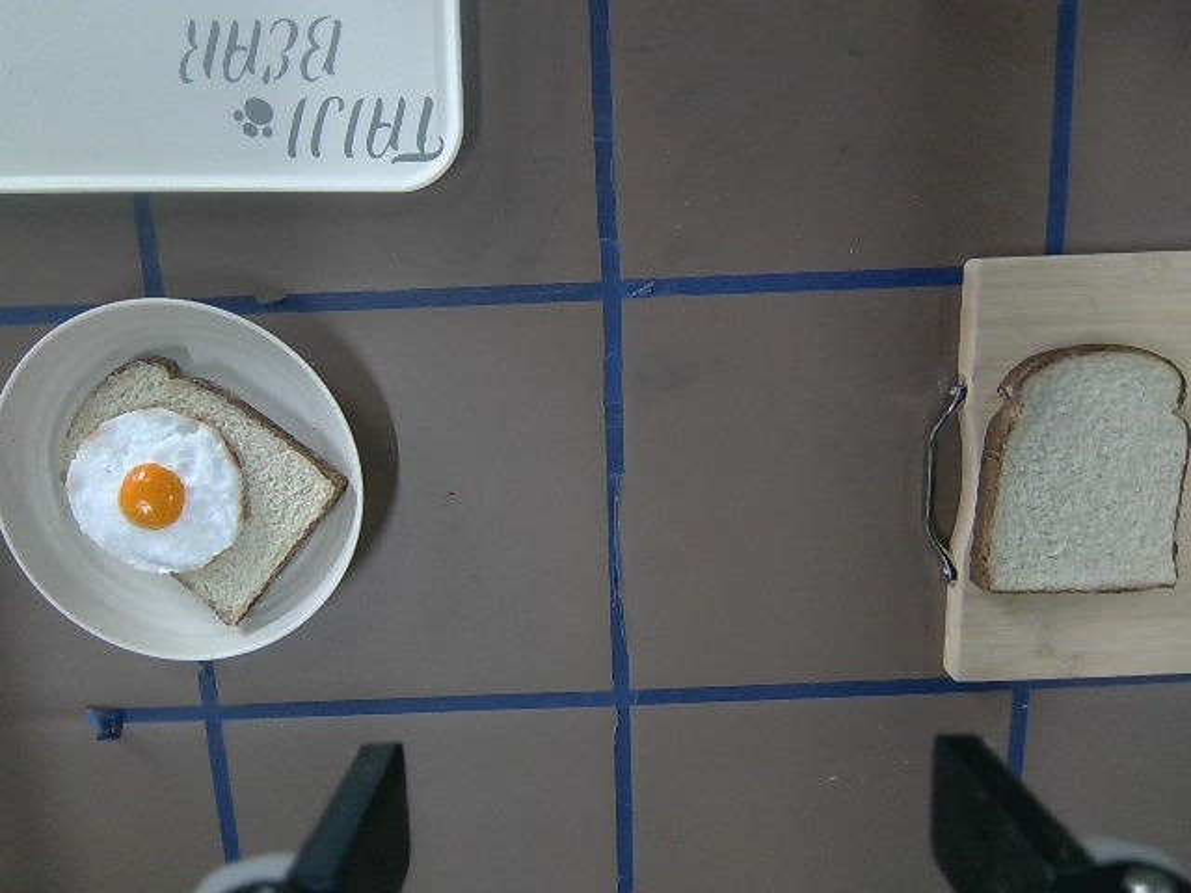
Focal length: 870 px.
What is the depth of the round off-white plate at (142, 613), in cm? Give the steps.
Physical size ≈ 19.8 cm
Edges: (181, 302), (181, 659)
Apparent size = 659 - 302 = 357 px
Depth = focal length · physical size / apparent size = 870 · 19.8 / 357 = 48.3 cm
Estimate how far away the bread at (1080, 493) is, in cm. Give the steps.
Physical size ≈ 13.4 cm
Edges: (1071, 591), (1094, 344)
Apparent size = √((1094 - 1071)² + (591 - 344)²) = 248 px
Depth = focal length · physical size / apparent size = 870 · 13.4 / 248 = 47.0 cm
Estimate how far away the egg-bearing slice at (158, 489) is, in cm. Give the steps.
Physical size ≈ 9.4 cm
Edges: (79, 450), (239, 530)
Apparent size = √((239 - 79)² + (530 - 450)²) = 179 px
Depth = focal length · physical size / apparent size = 870 · 9.4 / 179 = 45.7 cm
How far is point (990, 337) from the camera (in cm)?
45.6
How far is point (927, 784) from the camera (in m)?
0.525
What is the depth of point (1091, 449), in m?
0.459
